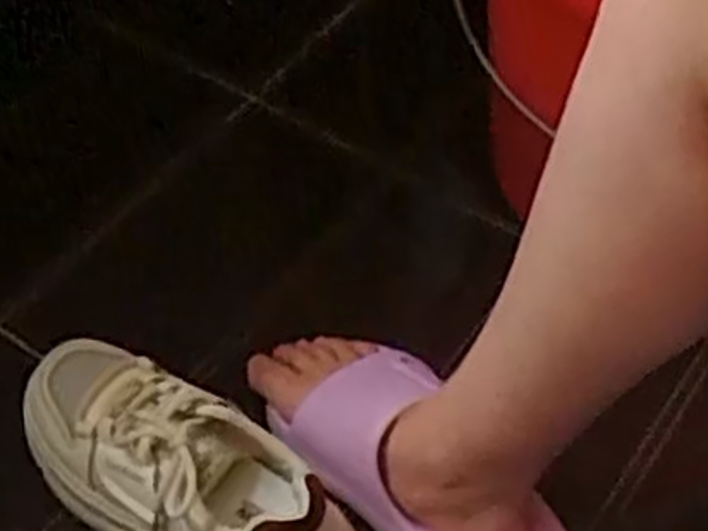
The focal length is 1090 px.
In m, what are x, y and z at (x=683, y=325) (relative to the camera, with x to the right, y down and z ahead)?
(0.159, 0.029, 0.514)

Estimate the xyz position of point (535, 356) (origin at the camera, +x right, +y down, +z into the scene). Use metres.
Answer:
(0.094, 0.048, 0.559)

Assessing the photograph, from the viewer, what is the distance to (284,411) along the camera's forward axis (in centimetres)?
76.0

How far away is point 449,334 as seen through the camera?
41.76 inches

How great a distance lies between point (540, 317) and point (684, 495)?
348 mm

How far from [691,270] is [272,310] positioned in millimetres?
571

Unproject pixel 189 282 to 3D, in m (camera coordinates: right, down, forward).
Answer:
(-0.142, 0.017, 0.984)

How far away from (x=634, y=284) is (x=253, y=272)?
538 millimetres

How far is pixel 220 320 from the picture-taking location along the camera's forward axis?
1017 mm

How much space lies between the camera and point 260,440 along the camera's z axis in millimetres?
679

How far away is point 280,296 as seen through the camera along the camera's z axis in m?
1.00

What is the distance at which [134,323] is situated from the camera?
1.00m

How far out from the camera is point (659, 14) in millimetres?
411

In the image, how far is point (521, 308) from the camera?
1.828 ft

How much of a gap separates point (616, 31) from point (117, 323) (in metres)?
0.66

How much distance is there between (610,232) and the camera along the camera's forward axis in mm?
475
